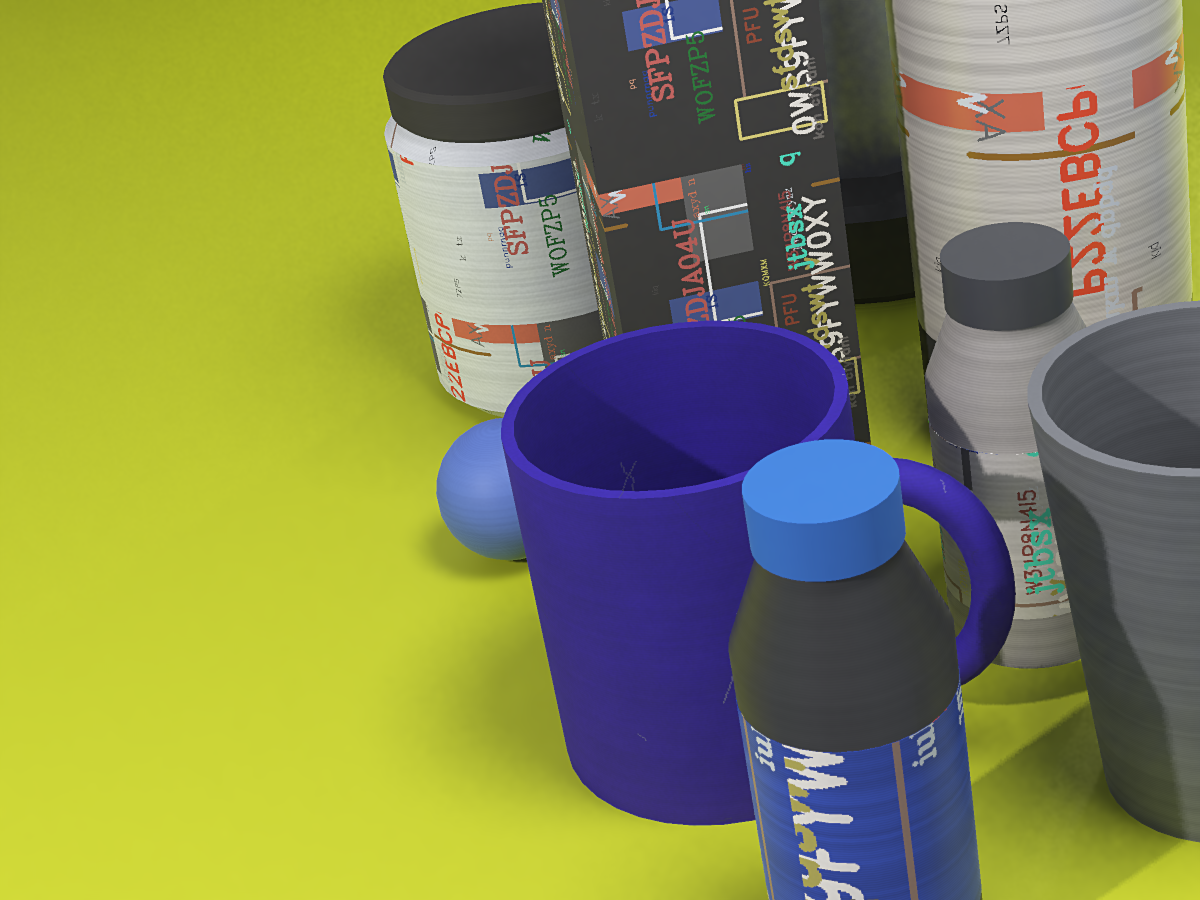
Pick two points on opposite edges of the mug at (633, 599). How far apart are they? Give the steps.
Physical span ≈ 11.5 cm
Endpoints: (585, 784), (707, 321)
Span in the image = √((707 − 585)² + (784 − 321)²) = 479 px
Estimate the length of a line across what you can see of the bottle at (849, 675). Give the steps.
Physical span ≈ 4.3 cm
Endpoints: (734, 687), (957, 664)
Span in the image = √((957 − 734)² + (687 − 664)²) = 224 px
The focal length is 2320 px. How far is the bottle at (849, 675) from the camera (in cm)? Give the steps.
Depth = focal length × physical span ÷ span in the image = 2320 × 4.3 ÷ 224 = 44.5 cm
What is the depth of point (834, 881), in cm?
46.3
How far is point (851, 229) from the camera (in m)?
0.74
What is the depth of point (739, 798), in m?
0.54
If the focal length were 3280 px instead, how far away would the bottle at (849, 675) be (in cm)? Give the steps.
Depth = focal length × physical span ÷ span in the image = 3280 × 4.3 ÷ 224 = 63.0 cm
